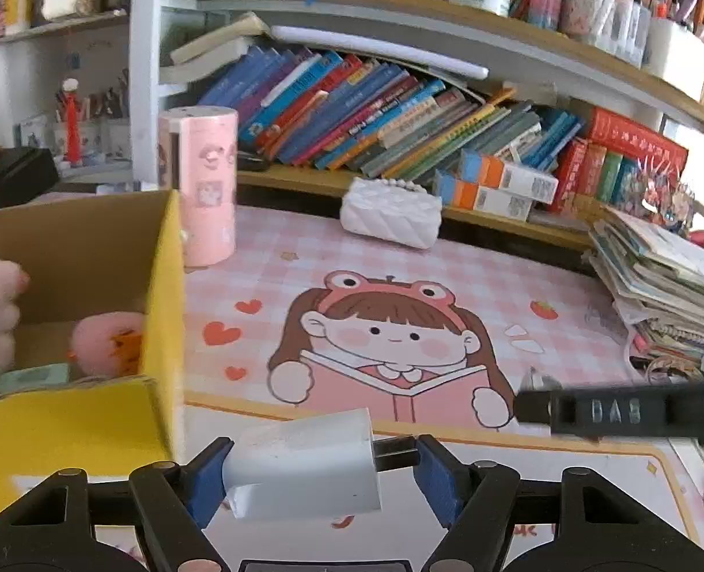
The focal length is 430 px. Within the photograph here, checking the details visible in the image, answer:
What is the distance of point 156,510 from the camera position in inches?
2.73

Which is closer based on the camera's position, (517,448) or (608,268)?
(517,448)

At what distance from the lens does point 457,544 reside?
6.3 centimetres

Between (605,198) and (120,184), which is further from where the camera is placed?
(605,198)

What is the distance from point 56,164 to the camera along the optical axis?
0.654 metres

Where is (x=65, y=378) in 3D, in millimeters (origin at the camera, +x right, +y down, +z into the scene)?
(-203, 60, 251)

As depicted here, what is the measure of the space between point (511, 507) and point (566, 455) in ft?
0.878

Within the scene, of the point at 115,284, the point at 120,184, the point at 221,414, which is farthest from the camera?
the point at 120,184

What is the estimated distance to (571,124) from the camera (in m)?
0.587

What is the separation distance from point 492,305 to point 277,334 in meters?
0.245

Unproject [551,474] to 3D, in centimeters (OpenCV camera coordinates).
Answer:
(15.1, 13.4, 27.2)

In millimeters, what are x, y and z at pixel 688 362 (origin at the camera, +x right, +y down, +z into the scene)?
(419, 77, 406)

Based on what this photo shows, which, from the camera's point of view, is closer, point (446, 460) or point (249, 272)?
point (446, 460)

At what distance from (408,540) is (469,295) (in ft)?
1.008

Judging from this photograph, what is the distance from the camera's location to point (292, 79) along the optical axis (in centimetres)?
58.9

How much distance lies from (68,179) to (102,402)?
2.313 ft

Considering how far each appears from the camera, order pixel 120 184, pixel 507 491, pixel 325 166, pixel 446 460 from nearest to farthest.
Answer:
pixel 507 491 < pixel 446 460 < pixel 120 184 < pixel 325 166

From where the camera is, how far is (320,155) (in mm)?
649

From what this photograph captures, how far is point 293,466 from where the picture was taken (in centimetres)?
11.5

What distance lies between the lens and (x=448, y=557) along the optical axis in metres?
0.059

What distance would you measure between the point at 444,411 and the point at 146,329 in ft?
0.756

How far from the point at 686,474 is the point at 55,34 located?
127.0 centimetres

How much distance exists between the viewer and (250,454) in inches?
4.62
